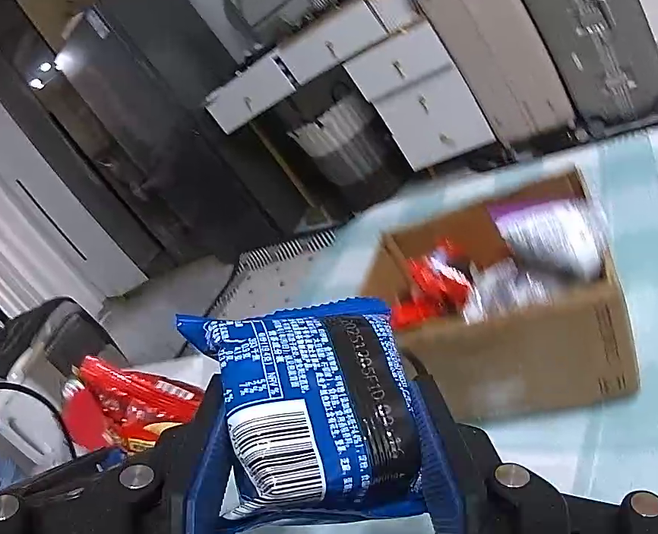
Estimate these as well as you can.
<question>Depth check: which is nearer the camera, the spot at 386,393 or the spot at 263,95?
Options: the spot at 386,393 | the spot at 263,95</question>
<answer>the spot at 386,393</answer>
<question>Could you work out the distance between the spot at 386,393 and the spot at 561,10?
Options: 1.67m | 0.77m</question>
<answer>1.67m</answer>
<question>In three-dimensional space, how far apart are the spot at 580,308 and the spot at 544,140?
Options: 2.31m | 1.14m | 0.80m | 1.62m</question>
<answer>1.62m</answer>
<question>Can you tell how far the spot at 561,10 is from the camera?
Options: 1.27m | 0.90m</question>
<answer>1.27m</answer>
